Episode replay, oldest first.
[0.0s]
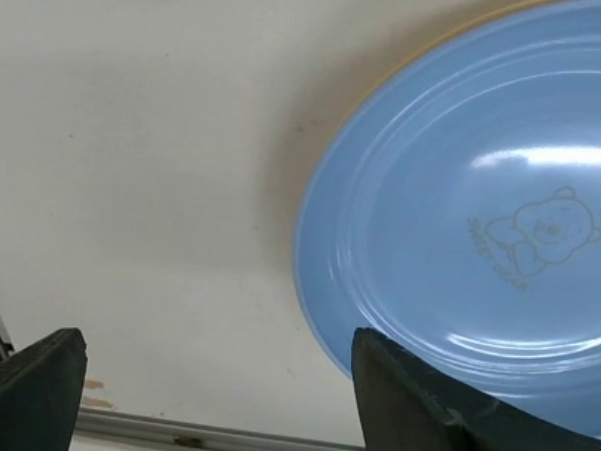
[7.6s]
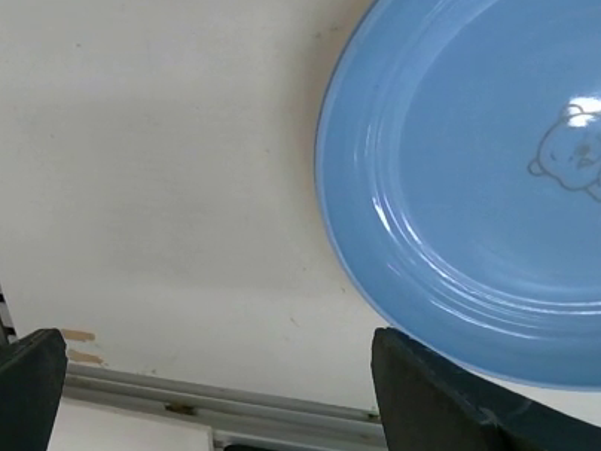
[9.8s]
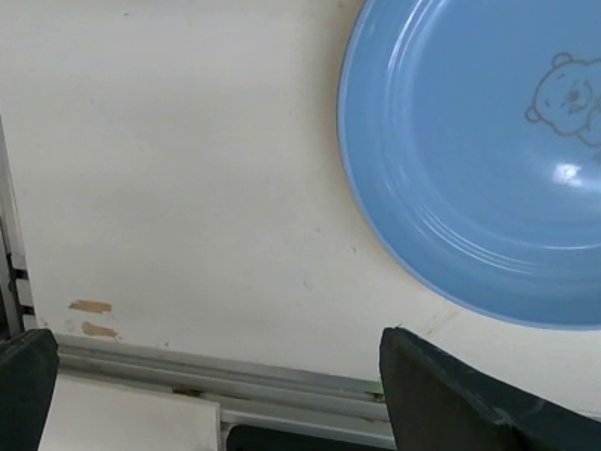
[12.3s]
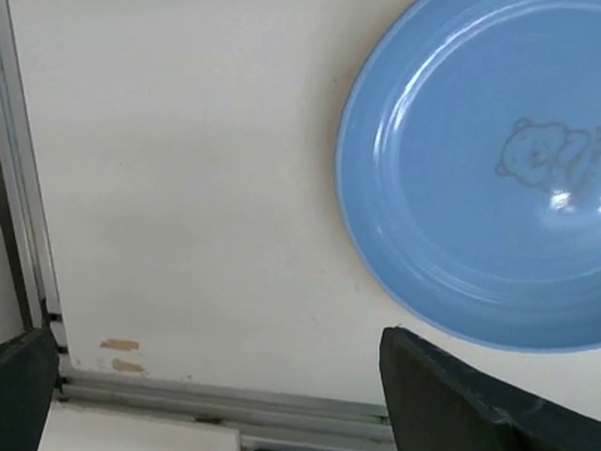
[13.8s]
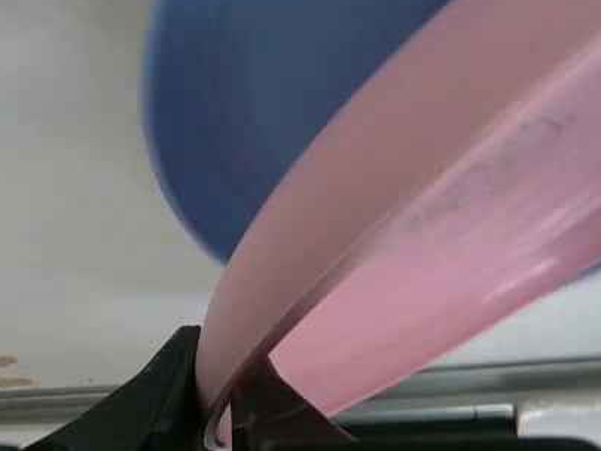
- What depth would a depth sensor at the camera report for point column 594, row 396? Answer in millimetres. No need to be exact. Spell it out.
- Three hundred twenty-two millimetres
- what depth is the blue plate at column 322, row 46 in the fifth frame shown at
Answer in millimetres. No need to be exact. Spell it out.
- One hundred ninety-seven millimetres
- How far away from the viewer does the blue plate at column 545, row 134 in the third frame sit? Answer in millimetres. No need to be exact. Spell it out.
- Two hundred seventy-nine millimetres
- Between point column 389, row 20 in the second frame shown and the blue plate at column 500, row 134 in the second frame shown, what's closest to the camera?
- Point column 389, row 20 in the second frame shown
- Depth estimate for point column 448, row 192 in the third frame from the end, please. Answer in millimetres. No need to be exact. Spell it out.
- Two hundred ninety-two millimetres
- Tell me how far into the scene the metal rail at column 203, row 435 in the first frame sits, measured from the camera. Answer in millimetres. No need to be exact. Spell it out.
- Three hundred eighty-two millimetres
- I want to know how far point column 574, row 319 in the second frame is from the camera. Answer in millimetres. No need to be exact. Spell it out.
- Two hundred sixty-six millimetres
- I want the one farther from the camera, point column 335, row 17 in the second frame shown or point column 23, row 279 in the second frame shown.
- Point column 23, row 279 in the second frame shown
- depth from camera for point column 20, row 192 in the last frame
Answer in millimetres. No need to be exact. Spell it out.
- Two hundred forty-six millimetres
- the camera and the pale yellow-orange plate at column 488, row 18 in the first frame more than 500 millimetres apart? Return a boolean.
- False
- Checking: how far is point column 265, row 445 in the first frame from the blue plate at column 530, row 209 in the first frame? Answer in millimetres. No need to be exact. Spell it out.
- Two hundred thirty millimetres
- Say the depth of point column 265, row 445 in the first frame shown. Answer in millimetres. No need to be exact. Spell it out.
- Three hundred seventy-five millimetres
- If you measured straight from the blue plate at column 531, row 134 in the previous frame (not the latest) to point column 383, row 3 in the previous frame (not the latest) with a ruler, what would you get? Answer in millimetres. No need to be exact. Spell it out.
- One hundred one millimetres
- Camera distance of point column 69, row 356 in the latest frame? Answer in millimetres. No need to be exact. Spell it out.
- Three hundred ten millimetres
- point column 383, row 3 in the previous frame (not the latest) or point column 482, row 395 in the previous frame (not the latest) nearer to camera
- Point column 482, row 395 in the previous frame (not the latest)
